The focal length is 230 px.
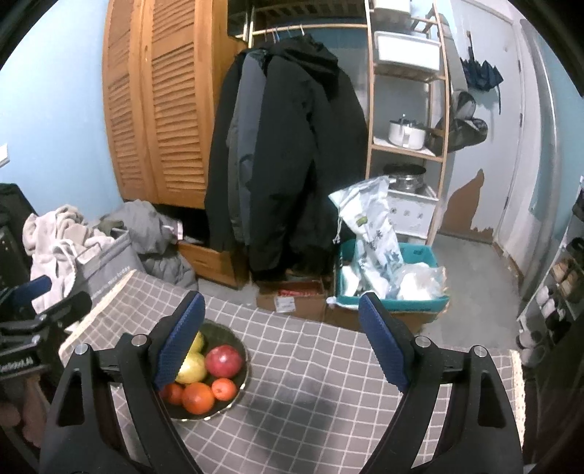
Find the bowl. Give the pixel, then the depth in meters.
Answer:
[244,381], 0.331 meters

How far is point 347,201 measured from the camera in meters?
0.57

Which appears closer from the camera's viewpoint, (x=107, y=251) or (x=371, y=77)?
(x=107, y=251)

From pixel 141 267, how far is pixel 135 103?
703mm

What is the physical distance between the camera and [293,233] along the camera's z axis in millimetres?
770

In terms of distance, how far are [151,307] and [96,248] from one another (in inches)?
10.09

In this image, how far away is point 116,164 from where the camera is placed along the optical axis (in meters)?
0.94

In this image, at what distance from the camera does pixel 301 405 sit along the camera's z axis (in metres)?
0.32

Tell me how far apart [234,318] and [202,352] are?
0.12 meters

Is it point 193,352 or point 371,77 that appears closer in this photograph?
point 193,352

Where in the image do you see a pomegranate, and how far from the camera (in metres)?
[223, 361], 0.351 metres

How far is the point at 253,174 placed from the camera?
61.4 centimetres

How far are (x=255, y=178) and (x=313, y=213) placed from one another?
0.22 m

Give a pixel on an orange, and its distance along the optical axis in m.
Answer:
(198, 397), 0.294 m

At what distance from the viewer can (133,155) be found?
2.822ft

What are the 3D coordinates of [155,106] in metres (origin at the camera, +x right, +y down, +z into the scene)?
(-0.513, -0.522, 0.689)

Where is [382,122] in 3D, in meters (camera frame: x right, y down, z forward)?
(0.456, -0.520, 0.866)

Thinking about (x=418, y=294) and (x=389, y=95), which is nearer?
(x=418, y=294)

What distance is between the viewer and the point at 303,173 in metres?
0.61

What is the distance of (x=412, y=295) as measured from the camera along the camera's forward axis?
0.57 metres
